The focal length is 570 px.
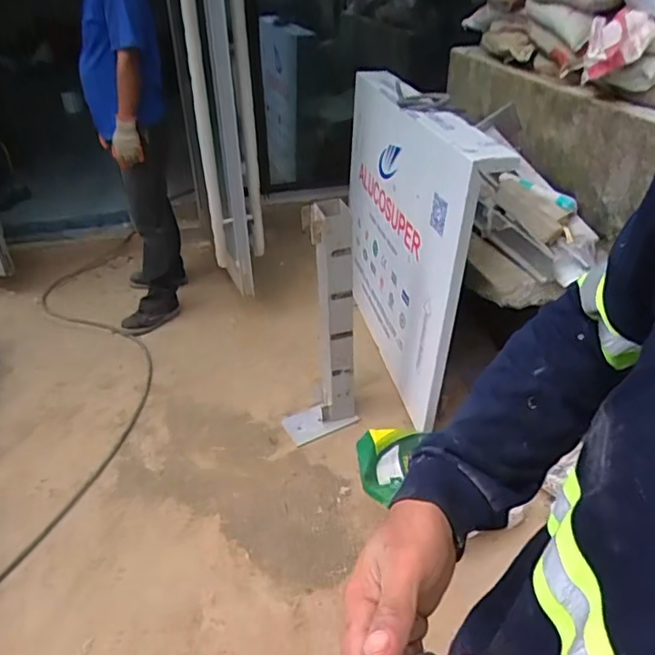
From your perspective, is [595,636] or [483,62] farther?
[483,62]

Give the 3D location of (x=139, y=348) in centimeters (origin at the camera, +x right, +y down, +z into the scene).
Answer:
(-74.5, 8.5, 227.1)

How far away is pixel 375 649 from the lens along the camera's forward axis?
304 mm

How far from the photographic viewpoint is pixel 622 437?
257 millimetres

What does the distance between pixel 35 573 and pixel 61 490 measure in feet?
1.062

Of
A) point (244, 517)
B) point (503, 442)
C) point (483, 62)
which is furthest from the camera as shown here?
point (483, 62)

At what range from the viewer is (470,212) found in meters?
1.457

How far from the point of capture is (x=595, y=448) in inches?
11.18

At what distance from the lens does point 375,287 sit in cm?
219.9

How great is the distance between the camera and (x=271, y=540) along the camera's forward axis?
1.565 metres

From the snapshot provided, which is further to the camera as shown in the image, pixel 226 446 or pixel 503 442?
pixel 226 446

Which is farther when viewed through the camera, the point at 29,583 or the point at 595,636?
the point at 29,583

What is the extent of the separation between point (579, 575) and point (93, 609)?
1467 mm

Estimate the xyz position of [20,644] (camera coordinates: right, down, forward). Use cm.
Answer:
(-71.9, 74.2, 134.0)

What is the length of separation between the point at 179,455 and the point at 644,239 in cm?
174.7

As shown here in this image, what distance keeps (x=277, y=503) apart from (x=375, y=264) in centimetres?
95.0

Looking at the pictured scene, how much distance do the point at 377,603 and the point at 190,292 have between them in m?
2.311

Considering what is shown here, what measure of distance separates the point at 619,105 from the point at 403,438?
44.34 inches

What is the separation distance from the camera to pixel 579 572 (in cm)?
27.3

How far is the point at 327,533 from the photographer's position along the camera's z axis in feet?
5.238

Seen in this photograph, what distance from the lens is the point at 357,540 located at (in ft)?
5.161

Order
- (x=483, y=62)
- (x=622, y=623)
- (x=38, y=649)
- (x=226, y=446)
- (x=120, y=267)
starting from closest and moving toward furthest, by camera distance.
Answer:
(x=622, y=623), (x=38, y=649), (x=226, y=446), (x=483, y=62), (x=120, y=267)

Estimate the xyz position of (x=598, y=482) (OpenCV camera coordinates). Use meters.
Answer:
(0.125, 0.072, 0.265)
